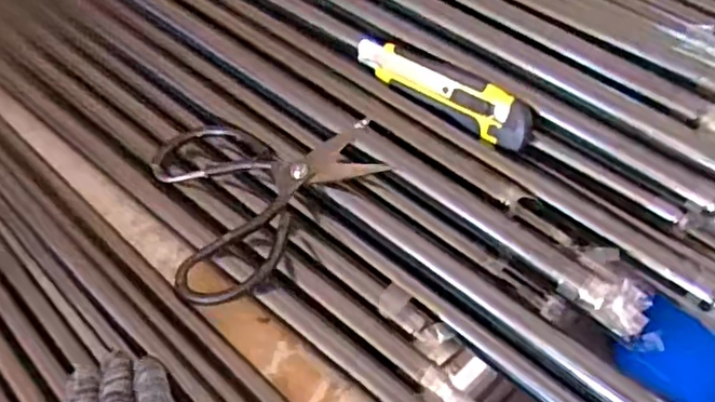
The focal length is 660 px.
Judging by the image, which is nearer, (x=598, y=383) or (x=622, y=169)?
(x=598, y=383)

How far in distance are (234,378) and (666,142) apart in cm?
34.5

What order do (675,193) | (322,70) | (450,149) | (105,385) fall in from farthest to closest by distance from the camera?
1. (322,70)
2. (450,149)
3. (675,193)
4. (105,385)

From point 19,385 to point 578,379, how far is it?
36.5 centimetres

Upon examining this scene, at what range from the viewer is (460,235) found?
48.7cm

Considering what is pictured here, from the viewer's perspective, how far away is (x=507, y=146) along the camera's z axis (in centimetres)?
50.0

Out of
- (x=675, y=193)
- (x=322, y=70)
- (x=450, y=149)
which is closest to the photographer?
(x=675, y=193)

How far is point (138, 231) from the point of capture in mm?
522

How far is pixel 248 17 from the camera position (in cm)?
60.5

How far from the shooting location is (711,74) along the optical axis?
1.560 feet

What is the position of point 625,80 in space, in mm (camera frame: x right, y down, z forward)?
(205, -92, 507)

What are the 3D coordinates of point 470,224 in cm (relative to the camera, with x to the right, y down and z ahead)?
(8.3, 1.7, 48.5)

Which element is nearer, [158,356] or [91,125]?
[158,356]

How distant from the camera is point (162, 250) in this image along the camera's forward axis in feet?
1.683

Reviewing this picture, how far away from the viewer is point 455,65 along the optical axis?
0.524m

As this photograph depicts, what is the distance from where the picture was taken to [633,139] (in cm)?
48.9

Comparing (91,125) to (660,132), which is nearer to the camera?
(660,132)

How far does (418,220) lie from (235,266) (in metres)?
0.139

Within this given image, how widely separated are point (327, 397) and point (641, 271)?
0.234 meters

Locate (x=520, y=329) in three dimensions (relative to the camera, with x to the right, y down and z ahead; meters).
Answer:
(0.114, 0.090, 0.466)

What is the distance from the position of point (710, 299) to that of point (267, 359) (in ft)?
0.985

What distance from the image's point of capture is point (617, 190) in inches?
19.38

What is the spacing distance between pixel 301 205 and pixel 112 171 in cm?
16.9
